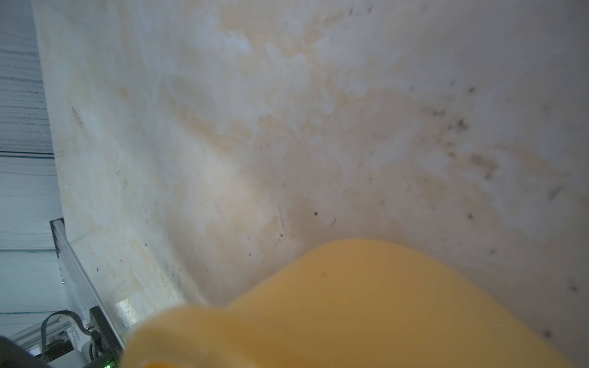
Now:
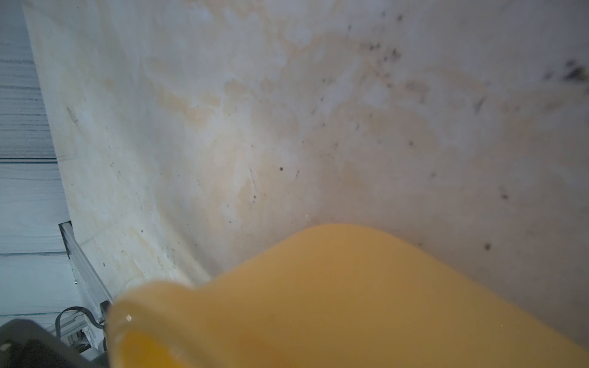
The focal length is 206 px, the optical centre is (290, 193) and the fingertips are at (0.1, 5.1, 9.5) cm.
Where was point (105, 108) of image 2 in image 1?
[116, 116]
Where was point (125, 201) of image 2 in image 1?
[130, 212]
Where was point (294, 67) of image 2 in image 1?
[343, 116]
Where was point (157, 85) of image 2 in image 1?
[180, 105]
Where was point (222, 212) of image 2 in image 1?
[241, 244]
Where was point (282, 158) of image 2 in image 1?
[318, 203]
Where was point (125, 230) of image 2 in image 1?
[125, 240]
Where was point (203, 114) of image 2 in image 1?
[230, 143]
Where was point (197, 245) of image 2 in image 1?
[208, 270]
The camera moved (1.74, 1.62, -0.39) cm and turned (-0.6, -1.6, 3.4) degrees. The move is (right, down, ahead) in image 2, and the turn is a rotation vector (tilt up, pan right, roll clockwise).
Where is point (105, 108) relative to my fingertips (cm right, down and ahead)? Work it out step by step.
Match in image 1: (116, 116)
Lens distortion: small
With the camera's turn undone = (116, 116) rotated by (0.6, 1.6, -3.4) degrees = (121, 125)
Shift in y = 125 - 108 = 17 px
Pixels from centre = 125 - 193 = -68 px
Depth = (focal length * move down - pixels from centre * move ahead) / shift = (206 * 1.62 - (-68) * (-0.39)) / 17 = (333.72 - 26.52) / 17 = 307.2 / 17 = 18.1 cm
Right of the camera ≈ -16.3 cm
Down from the camera ≈ -7.0 cm
From the fingertips = (right, down, depth) - fingertips = (-16.3, -7.0, 18.1) - (0.1, 5.1, 9.5) = (-16.4, -12.1, 8.6) cm
Between the fingers? no
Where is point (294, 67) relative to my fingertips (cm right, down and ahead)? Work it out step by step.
Match in image 1: (343, 116)
Lens distortion: small
With the camera's turn undone = (343, 116) rotated by (0.6, 1.6, -3.4) degrees = (345, 110)
Shift in x = 345 - 294 = 51 px
Pixels from centre = 345 - 290 = 55 px
Depth = (focal length * move right - pixels from centre * move ahead) / shift = (206 * 1.74 - 55 * (-0.39)) / 51 = (358.44 - (-21.45)) / 51 = 379.89 / 51 = 7.4 cm
Right of the camera ≈ 0.1 cm
Down from the camera ≈ -4.2 cm
From the fingertips = (right, down, depth) - fingertips = (0.1, -4.2, 7.4) - (0.1, 5.1, 9.5) = (0.0, -9.3, -2.1) cm
Between the fingers? no
